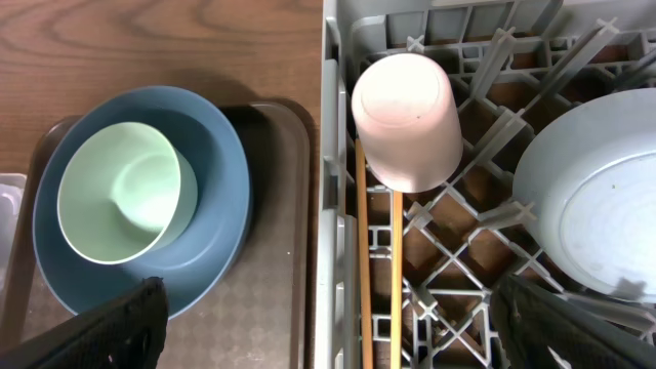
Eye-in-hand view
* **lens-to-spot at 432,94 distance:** 18 cm
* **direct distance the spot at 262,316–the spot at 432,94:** 22 cm
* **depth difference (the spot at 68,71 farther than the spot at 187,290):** 11 cm
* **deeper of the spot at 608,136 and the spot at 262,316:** The spot at 262,316
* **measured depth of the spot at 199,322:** 29 cm
